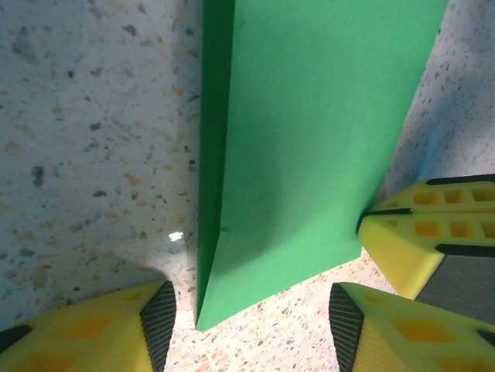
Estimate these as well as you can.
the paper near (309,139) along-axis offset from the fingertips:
35mm
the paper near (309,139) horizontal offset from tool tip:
20mm to the right
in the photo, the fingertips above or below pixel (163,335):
Above
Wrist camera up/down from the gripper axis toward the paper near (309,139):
Up
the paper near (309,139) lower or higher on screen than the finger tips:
Higher
